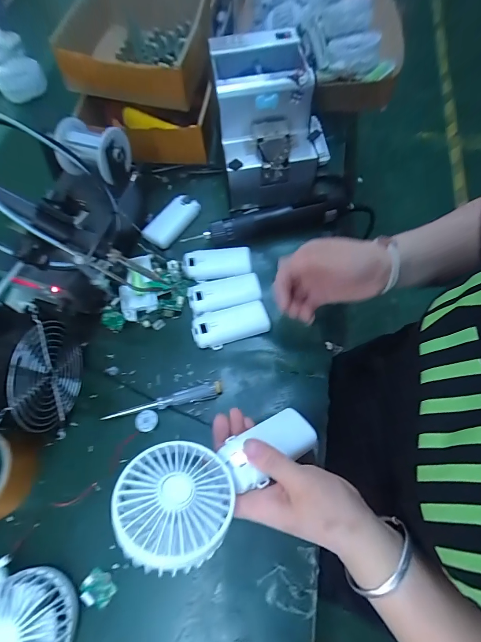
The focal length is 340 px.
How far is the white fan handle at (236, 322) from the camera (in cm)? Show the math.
Edge pixels: (192, 336), (268, 316)
True span across the view: about 10.0 cm
Span in pixels = sqrt((268 - 192)^2 + (336 - 316)^2) = 79 px
Distance = focal length * true span / span in pixels = 340 * 10.0 / 79 = 43.0 cm
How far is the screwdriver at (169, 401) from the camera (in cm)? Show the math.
Edge pixels: (102, 420), (221, 384)
True span across the view: about 14.6 cm
Span in pixels = sqrt((221 - 102)^2 + (420 - 384)^2) = 124 px
Distance = focal length * true span / span in pixels = 340 * 14.6 / 124 = 40.0 cm
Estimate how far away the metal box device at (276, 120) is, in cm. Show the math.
Edge pixels: (259, 31), (283, 206)
True span across the view: about 25.5 cm
Span in pixels = sqrt((283 - 259)^2 + (206 - 31)^2) = 177 px
Distance = focal length * true span / span in pixels = 340 * 25.5 / 177 = 49.0 cm
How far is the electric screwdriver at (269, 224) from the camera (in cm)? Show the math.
Edge pixels: (180, 241), (329, 207)
True span across the view: about 21.9 cm
Span in pixels = sqrt((329 - 180)^2 + (241 - 207)^2) = 153 px
Distance = focal length * true span / span in pixels = 340 * 21.9 / 153 = 48.7 cm
